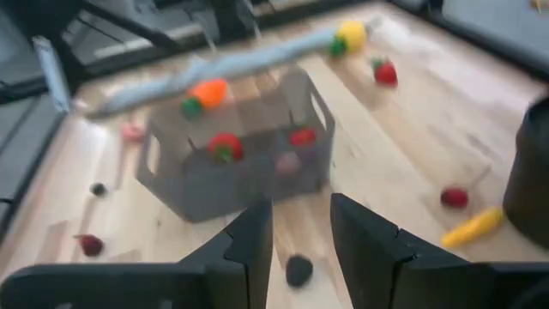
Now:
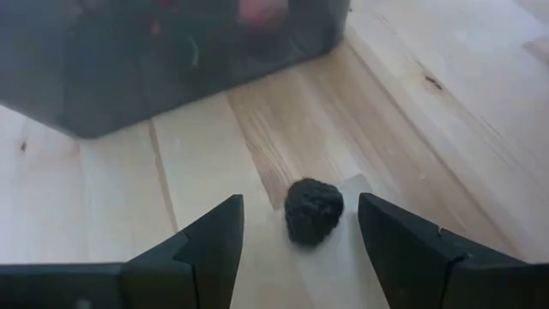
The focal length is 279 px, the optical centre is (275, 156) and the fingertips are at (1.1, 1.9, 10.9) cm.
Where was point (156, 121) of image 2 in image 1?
[227, 216]
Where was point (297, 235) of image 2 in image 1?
[291, 281]
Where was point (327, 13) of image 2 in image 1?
[319, 166]
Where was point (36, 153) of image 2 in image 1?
[166, 228]
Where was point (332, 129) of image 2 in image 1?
[315, 232]
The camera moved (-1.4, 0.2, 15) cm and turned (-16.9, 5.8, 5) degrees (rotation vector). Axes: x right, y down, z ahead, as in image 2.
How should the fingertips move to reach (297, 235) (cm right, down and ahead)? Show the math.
Match in image 1: (291, 281)
Lens distortion: small
With the camera's turn undone = (291, 281) rotated by (16.9, -5.8, -5) degrees = (269, 191)
Parallax in y = 191 - 235 = -44 px
Pixels from centre = 191 - 156 = 35 px
Depth = (focal length * move down - pixels from centre * move ahead) / parallax = (279 * 0.2 - 35 * 15) / (-44) = (55.8 - 525) / (-44) = -469.2 / (-44) = 10.7 cm
Right of the camera = (x - centre x) * depth / focal length = (297 - 275) * 10.7 / 279 = 0.8 cm
Down from the camera = (y - centre y) * depth / focal length = (235 - 156) * 10.7 / 279 = 3.0 cm
From the fingertips = (right, down, depth) - fingertips = (0.8, 3.0, 10.7) - (1.1, 1.9, 10.9) = (-0.3, 1.1, -0.2) cm
Between the fingers? maybe
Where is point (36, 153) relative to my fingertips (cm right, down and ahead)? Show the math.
Match in image 1: (166, 228)
Lens distortion: small
With the camera's turn undone = (166, 228) rotated by (16.9, -5.8, -5) degrees = (140, 156)
Parallax in x = 140 - 36 = 104 px
Pixels from centre = 140 - 275 = -135 px
Depth = (focal length * move right - pixels from centre * move ahead) / parallax = (279 * (-1.4) - (-135) * 15) / 104 = (-390.6 - (-2025)) / 104 = 1634.4 / 104 = 15.7 cm
Right of the camera ≈ -13.6 cm
Down from the camera ≈ -0.2 cm
From the fingertips = (right, down, depth) - fingertips = (-13.6, -0.2, 15.7) - (1.1, 1.9, 10.9) = (-14.7, -2.1, 4.8) cm
Between the fingers? no
